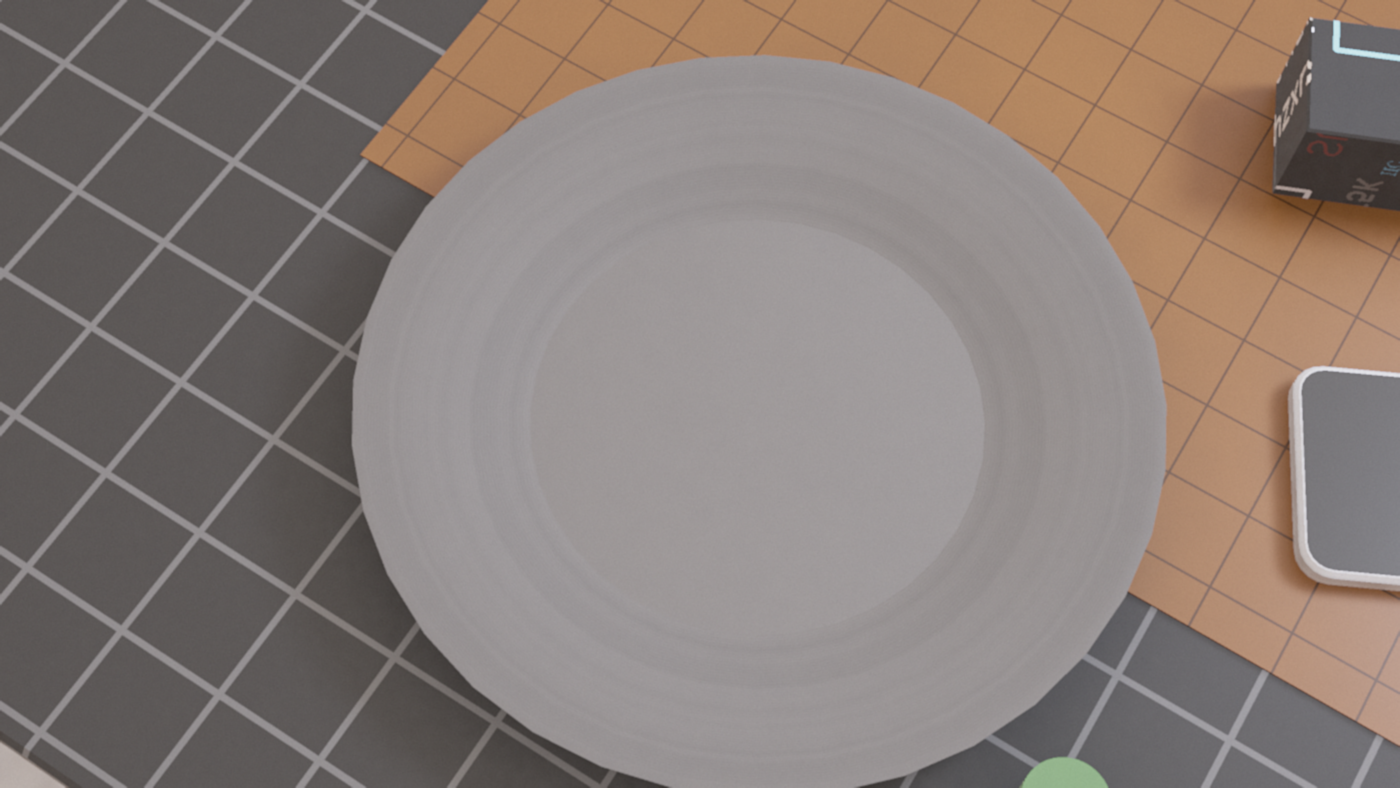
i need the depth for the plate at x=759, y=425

Around 57.1 centimeters.

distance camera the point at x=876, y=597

Around 54.8 centimeters.

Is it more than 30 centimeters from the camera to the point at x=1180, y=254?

Yes.

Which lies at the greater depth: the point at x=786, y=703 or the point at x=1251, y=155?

The point at x=1251, y=155 is further.

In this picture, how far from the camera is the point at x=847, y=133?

60.3 centimeters or so.

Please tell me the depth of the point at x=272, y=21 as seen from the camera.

Estimated at 63.8 centimeters.

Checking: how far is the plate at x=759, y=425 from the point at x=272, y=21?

Roughly 22.3 centimeters in a straight line.

